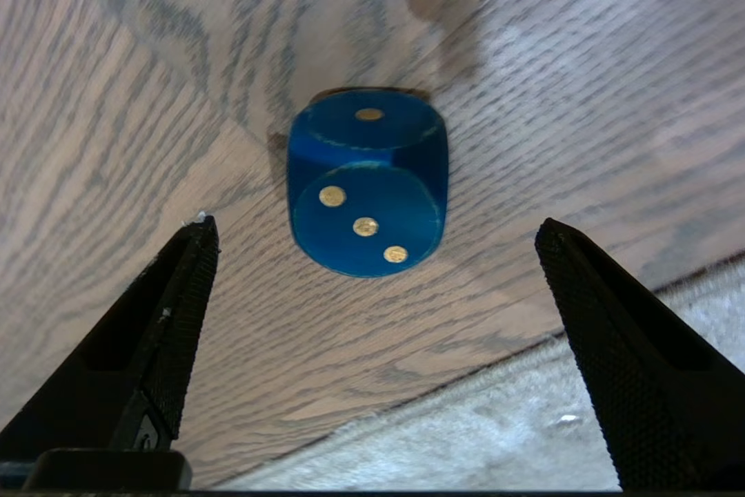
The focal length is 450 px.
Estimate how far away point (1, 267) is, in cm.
22.9
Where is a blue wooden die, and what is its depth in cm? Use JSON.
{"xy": [366, 137], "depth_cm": 12.3}
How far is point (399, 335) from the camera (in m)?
0.251
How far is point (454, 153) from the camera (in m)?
0.175
